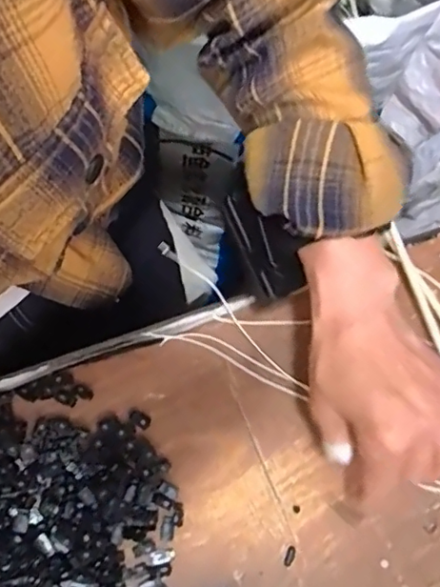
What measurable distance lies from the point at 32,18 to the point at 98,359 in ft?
0.842

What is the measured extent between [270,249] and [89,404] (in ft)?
0.573

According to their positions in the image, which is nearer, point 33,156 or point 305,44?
point 33,156

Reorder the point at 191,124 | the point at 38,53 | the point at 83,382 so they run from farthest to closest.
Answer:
1. the point at 191,124
2. the point at 83,382
3. the point at 38,53

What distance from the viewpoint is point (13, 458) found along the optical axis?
36.9cm

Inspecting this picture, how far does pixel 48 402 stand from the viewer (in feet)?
1.270

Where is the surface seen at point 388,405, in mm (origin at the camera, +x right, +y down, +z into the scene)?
(89, 60, 303)

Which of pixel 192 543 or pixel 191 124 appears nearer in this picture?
pixel 192 543

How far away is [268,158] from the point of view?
0.317m

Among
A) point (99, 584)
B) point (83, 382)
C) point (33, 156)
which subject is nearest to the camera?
point (33, 156)

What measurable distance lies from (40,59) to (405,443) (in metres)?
0.254

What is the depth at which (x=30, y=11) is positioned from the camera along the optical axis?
0.182 m

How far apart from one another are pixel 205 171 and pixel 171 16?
0.422 m

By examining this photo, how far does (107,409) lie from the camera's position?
0.392m

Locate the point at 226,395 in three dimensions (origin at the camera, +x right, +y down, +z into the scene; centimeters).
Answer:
(0.4, 7.5, 40.5)

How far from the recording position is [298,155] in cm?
30.1

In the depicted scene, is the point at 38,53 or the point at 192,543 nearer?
the point at 38,53

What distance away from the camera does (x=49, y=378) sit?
38.8cm

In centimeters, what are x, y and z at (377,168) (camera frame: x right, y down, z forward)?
(8.2, -6.6, 29.8)

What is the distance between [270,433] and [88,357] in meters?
0.142

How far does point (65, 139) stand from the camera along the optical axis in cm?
23.7

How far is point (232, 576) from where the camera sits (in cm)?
38.0

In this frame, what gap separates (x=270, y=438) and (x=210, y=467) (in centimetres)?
4.8
